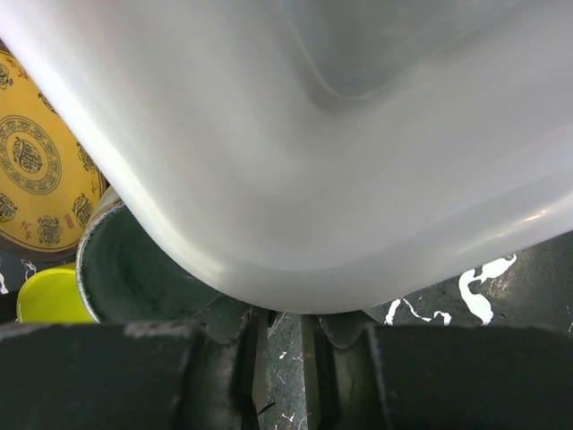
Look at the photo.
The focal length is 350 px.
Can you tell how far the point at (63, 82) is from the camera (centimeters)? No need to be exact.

7 cm or so.

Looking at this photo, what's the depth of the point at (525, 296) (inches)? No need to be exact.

It's about 8 in away.

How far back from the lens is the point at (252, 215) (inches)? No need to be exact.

The camera is 3 in from the point at (252, 215).

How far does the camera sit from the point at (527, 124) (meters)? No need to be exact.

0.09 m or so.

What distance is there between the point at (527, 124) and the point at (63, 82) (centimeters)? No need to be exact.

About 11 cm apart.

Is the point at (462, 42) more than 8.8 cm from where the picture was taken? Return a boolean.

True

